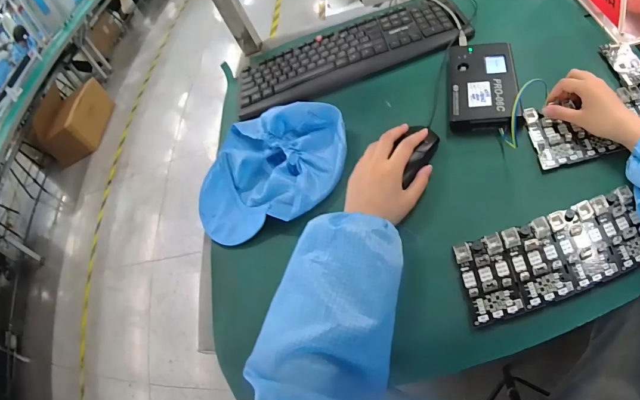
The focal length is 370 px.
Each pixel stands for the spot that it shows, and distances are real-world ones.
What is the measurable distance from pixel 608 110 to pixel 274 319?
46.2 cm

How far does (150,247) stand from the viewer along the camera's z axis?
1661mm

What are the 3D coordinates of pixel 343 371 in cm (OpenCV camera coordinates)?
(1.5, 17.8, 35.3)

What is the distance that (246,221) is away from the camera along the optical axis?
522mm

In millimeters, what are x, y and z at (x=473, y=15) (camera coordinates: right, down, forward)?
(262, -323, 548)

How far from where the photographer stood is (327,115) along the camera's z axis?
0.530 m

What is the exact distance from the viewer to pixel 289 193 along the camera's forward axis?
497 mm

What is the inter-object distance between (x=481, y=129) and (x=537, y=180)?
0.105 m

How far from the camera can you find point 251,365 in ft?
1.270

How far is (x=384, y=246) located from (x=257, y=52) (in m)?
0.561

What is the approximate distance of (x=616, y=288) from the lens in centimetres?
28.9

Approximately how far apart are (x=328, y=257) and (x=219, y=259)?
208 millimetres

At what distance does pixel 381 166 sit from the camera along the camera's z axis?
1.382 ft

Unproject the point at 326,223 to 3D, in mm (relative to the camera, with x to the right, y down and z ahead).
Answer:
(6, 25, 404)

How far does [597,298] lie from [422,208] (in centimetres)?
23.3

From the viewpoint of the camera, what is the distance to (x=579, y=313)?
0.989ft

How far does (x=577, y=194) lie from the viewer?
0.351 metres
